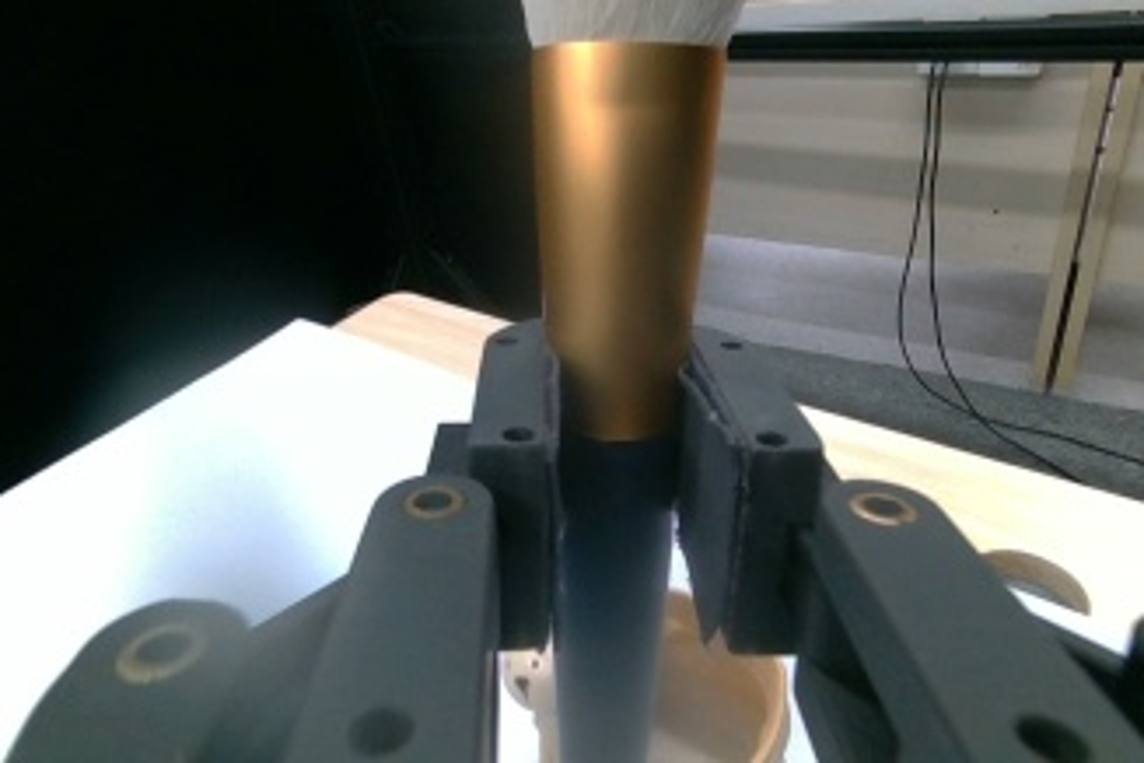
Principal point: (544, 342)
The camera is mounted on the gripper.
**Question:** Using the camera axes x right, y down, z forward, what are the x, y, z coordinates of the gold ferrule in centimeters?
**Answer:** 0.8, -2.4, 7.2

